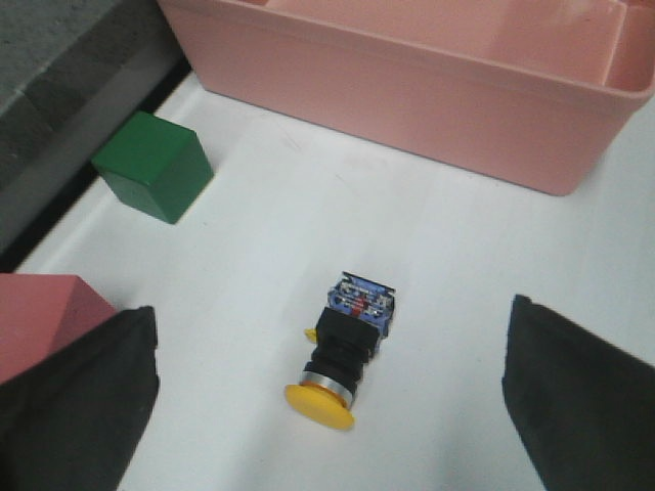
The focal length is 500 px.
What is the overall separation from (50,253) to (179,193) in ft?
0.314

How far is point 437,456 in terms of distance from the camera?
0.254m

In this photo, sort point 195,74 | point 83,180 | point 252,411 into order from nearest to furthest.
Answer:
1. point 252,411
2. point 83,180
3. point 195,74

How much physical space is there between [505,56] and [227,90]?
21.9 centimetres

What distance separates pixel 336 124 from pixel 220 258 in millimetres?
128

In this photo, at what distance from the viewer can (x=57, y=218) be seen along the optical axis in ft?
1.159

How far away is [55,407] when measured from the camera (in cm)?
6.8

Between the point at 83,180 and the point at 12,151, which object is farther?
the point at 83,180

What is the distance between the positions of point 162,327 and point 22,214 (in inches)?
4.65

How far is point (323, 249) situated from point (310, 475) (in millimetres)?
130

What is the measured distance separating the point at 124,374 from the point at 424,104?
26.0 centimetres

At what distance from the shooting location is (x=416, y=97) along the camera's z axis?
0.305m

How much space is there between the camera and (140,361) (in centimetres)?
9.1

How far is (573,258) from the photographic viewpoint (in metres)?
0.304

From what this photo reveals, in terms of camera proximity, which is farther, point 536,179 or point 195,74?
point 195,74

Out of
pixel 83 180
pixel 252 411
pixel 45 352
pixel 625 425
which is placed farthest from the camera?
pixel 83 180

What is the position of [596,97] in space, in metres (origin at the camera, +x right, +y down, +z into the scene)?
(0.132, -0.062, 0.250)

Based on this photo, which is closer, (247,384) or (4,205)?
(247,384)

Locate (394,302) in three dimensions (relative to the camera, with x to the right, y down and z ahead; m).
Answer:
(0.036, 0.044, 0.277)

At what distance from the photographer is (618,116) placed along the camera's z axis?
254mm

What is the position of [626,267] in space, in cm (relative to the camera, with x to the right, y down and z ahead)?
(17.5, 2.6, 29.7)

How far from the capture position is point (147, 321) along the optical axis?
0.095 m

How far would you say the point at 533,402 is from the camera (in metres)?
0.090
